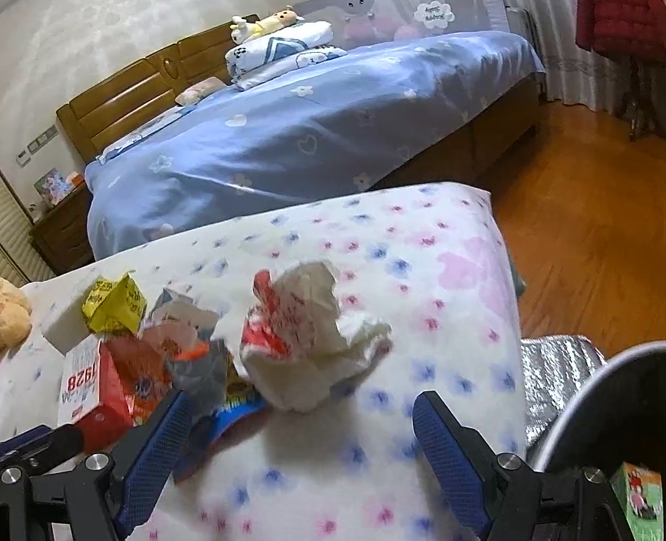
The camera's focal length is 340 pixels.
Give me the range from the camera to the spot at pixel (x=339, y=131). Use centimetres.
Depth: 59.8 centimetres.

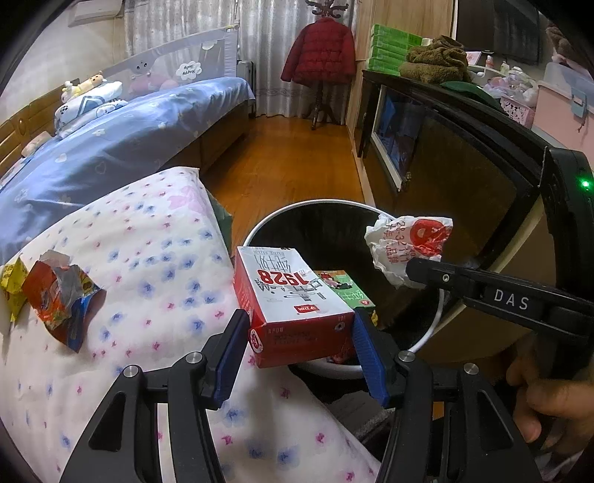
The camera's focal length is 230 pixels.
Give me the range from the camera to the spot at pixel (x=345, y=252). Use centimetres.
Depth: 31.2 centimetres.

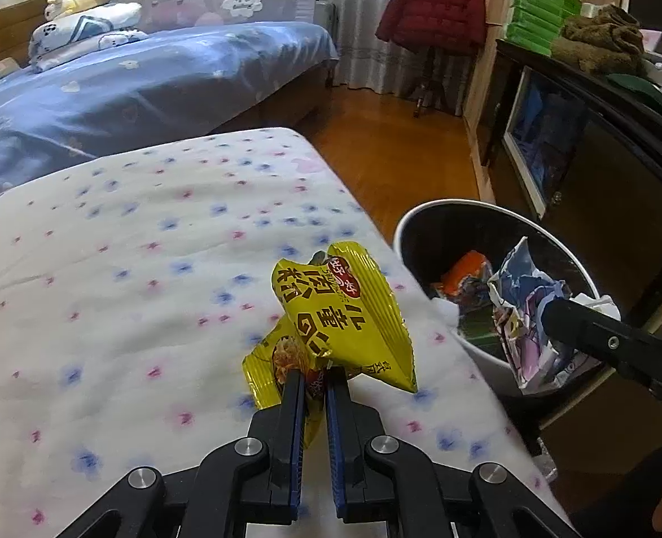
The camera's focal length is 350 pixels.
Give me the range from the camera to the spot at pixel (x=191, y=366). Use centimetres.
Depth: 15.3 centimetres.

